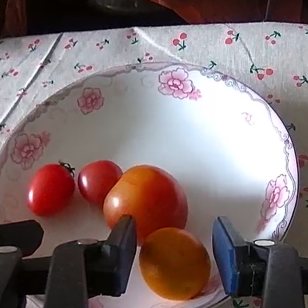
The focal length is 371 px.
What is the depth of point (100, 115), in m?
0.263
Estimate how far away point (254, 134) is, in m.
0.224
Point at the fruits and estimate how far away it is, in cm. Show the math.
Location: (146, 197)
Edge pixels: (104, 216), (181, 189)
Apparent size = √((181 − 104)² + (216 − 189)²) = 82 px
Physical size ≈ 4.3 cm
Distance = focal length × physical size ÷ apparent size = 371 × 4.3 ÷ 82 = 19.5 cm
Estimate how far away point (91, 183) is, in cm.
20.7
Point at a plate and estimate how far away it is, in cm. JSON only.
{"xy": [210, 117], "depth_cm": 24.9}
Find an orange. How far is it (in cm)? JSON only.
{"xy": [175, 264], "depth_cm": 15.6}
